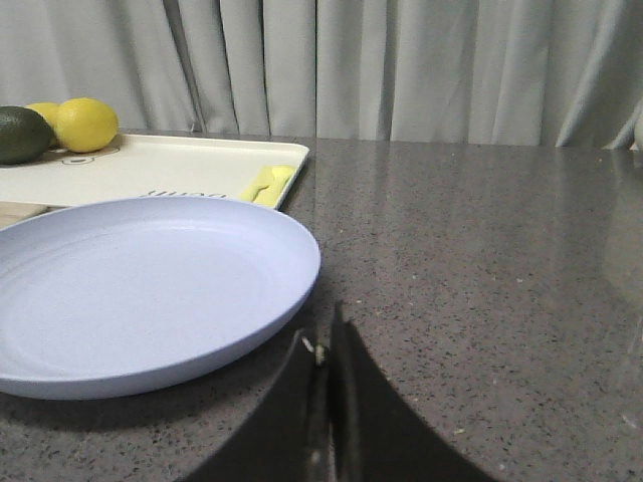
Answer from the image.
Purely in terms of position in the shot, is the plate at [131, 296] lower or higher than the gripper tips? higher
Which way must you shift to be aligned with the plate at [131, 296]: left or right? left
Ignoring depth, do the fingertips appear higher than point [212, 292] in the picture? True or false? false
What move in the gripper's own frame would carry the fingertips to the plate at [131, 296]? 4.9 in left, then 3.3 in down, then 7.4 in forward
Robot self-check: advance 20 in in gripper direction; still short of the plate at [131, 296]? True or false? false
